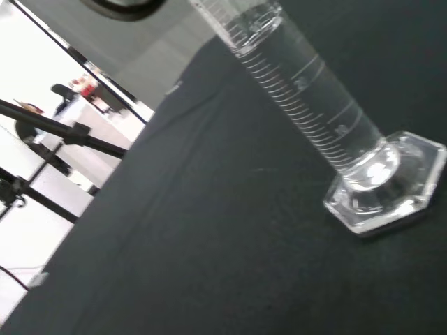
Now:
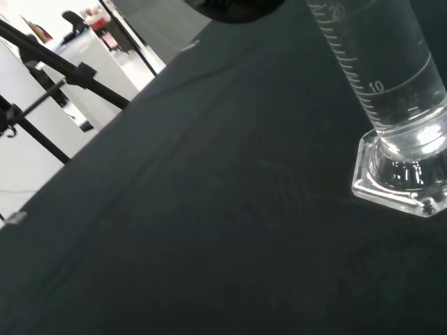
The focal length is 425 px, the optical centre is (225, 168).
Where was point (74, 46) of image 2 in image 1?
[67, 114]
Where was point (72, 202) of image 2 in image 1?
[88, 250]
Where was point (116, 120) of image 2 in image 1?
[117, 169]
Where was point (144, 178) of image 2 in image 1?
[151, 212]
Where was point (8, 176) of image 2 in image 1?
[23, 252]
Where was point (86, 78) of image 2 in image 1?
[82, 135]
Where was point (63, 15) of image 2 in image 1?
[52, 89]
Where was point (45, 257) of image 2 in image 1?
[71, 305]
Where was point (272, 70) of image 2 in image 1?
[251, 89]
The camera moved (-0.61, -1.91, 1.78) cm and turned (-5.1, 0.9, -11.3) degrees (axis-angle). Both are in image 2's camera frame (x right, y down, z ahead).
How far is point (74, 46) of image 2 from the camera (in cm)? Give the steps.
In image 1: (67, 114)
Lens distortion: small
With the camera's turn undone = (67, 114) rotated by (5.1, -0.9, 11.3) degrees = (74, 43)
Parallax in y = 43 - 46 = -3 px, too small to triangulate
Estimated depth: about 254.9 cm
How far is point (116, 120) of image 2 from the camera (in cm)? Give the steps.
In image 1: (117, 169)
Lens distortion: small
With the camera's turn undone = (117, 169) rotated by (5.1, -0.9, 11.3) degrees = (115, 109)
Parallax in y = 109 - 120 = -11 px
Pixels from centre = 109 - 168 = -59 px
Depth = (focal length * move down - pixels from centre * move ahead) / parallax = (425 * (-1.91) - (-59) * 1.78) / (-11) = (-811.75 - (-105.02)) / (-11) = -706.73 / (-11) = 64.2 cm
